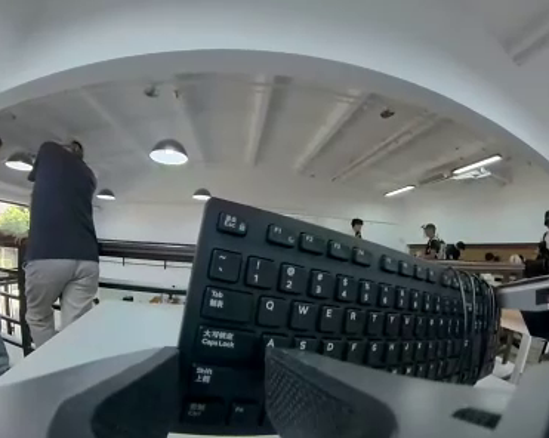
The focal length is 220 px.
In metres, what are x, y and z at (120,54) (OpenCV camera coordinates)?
(-0.965, -1.175, 1.116)

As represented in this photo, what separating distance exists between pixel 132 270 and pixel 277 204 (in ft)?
13.407

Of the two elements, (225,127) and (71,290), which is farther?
(225,127)

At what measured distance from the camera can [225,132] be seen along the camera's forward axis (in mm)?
4399

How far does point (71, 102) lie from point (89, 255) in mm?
3617

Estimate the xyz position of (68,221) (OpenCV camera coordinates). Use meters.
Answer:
(-0.974, -0.013, 0.789)

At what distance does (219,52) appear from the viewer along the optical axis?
124.7 cm

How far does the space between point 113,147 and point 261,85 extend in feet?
11.194

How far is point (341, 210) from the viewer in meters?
6.274

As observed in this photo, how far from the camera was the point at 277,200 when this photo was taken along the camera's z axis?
597.3 centimetres

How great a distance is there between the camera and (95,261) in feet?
2.868

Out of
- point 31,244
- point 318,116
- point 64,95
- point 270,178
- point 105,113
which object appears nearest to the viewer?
point 31,244

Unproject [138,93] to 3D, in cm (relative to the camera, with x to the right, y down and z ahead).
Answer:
(-204.7, -207.7, 291.6)

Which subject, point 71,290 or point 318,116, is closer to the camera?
point 71,290

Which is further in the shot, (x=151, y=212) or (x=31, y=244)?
(x=151, y=212)

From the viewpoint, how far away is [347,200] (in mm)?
6346

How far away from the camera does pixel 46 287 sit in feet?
2.237

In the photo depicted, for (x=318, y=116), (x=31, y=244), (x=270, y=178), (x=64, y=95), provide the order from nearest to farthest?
(x=31, y=244)
(x=64, y=95)
(x=318, y=116)
(x=270, y=178)

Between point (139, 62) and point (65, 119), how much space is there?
10.925ft

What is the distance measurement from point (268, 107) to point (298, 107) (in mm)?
534

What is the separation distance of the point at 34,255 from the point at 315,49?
6.559 ft

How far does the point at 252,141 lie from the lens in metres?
4.741

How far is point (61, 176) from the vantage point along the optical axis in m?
0.783
